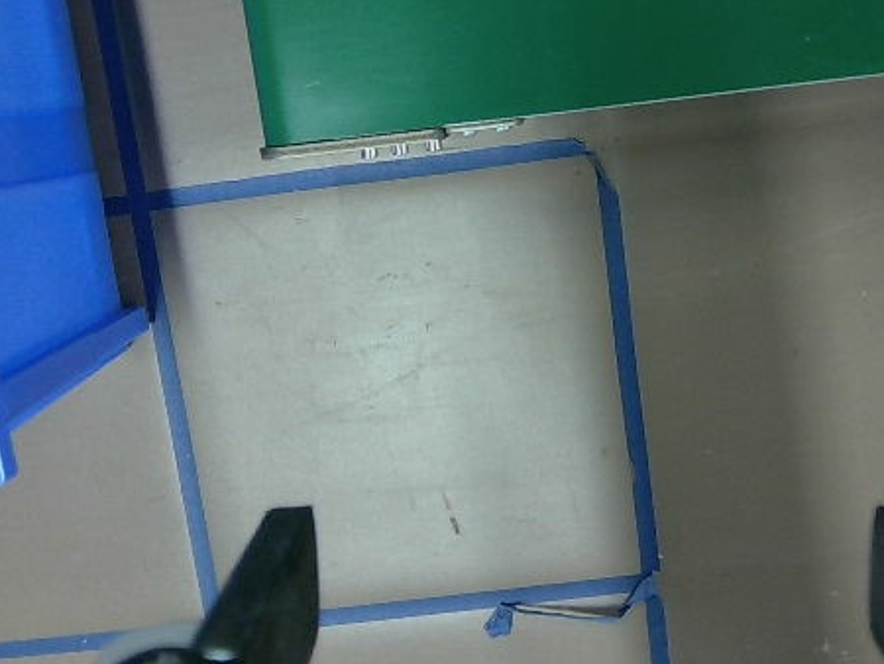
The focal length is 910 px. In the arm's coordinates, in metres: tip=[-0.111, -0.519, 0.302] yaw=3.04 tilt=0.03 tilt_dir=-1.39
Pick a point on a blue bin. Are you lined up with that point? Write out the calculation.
Blue bin: at (8, 303)
Where the gripper would land: (565, 257)
Error right in the picture ≈ -0.229 m
Error up in the picture ≈ 0.002 m
Picture right, in the arm's axes = (cos(yaw), sin(yaw)) = (cos(3.04), sin(3.04)) = (-0.995, 0.101)
Picture up, in the arm's axes = (-sin(yaw), cos(yaw)) = (-0.101, -0.995)
Move = error right × picture right + error up × picture up = -0.229 × (-0.995, 0.101) + 0.002 × (-0.101, -0.995) = (0.228, -0.025) m
Target = tip + move = (-0.111, -0.519) + (0.228, -0.025) = (0.117, -0.544) m
Distance to move = √(0.228² + (-0.025)²) = 0.229 m
Lined up (within 0.02 m)? 0.229 ≥ 0.02, so no
